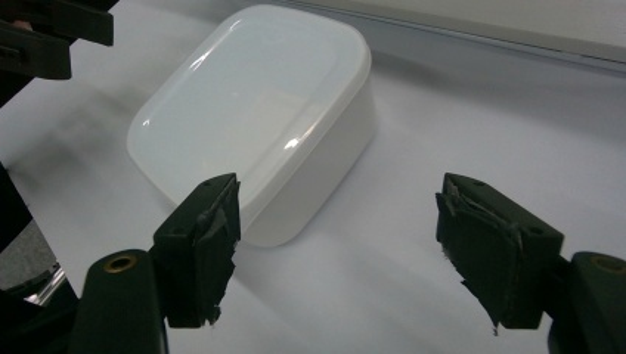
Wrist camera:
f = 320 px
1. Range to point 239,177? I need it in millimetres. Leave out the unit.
143
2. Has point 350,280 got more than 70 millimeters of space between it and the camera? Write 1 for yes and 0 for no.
1
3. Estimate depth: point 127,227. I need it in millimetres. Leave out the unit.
241
